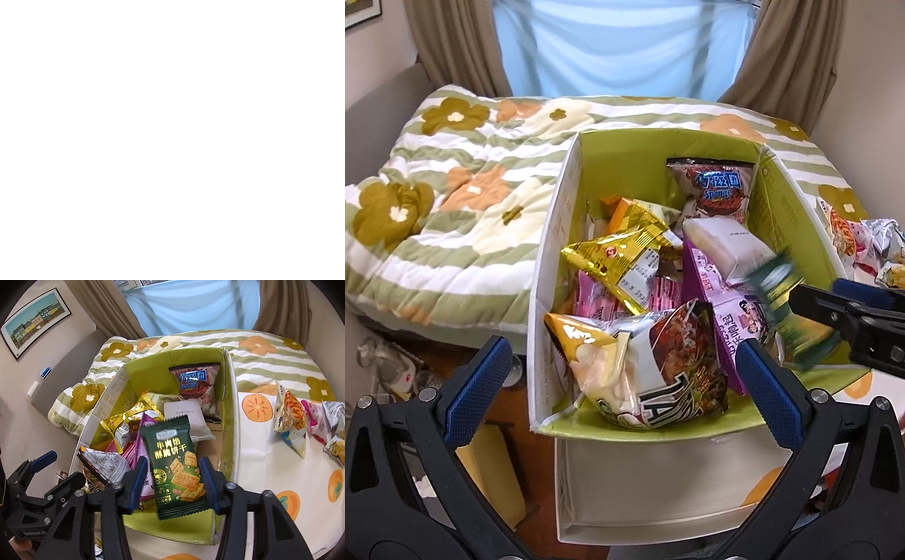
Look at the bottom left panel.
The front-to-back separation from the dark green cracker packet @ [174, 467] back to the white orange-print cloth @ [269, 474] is six centimetres.
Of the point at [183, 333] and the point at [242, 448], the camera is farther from the point at [183, 333].
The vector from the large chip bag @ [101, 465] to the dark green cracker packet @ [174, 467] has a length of nine centimetres.
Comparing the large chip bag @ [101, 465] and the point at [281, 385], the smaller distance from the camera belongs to the large chip bag @ [101, 465].
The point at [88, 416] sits seventy-two centimetres from the camera.
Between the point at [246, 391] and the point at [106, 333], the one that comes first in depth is the point at [246, 391].
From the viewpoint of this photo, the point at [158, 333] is one hundred twenty-four centimetres away.
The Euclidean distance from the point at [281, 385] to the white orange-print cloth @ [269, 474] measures seventeen centimetres.
